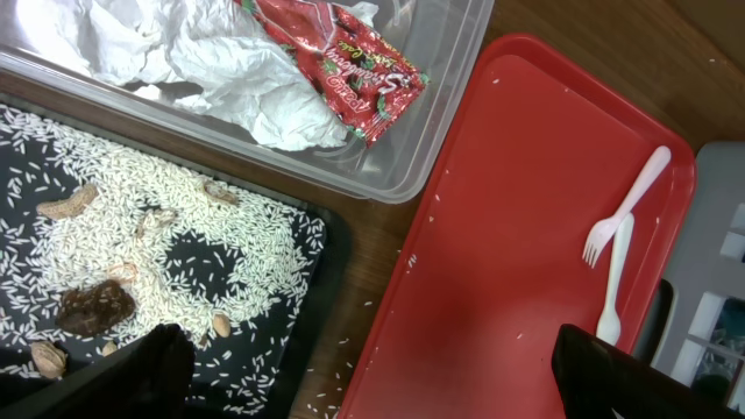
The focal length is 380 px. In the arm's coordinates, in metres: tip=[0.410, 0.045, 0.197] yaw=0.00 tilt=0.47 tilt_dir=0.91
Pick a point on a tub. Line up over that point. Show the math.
Tub: pixel (448, 106)
Where the gripper would land: (291, 231)
Gap right in the picture ≈ 0.126 m
Gap up in the picture ≈ 0.102 m
Picture right, in the arm's axes = (cos(yaw), sin(yaw)) = (cos(0.00), sin(0.00)) = (1.000, 0.000)
Picture up, in the arm's axes = (-sin(yaw), cos(yaw)) = (0.000, 1.000)
Move = gap right × picture right + gap up × picture up = 0.126 × (1.000, 0.000) + 0.102 × (0.000, 1.000) = (0.126, 0.102) m
Goal = tip + move = (0.410, 0.045) + (0.126, 0.102) = (0.536, 0.147) m
Distance to move = √(0.126² + 0.102²) = 0.162 m
Lined up before the move (within 0.02 m)? 0.162 ≥ 0.02, so no
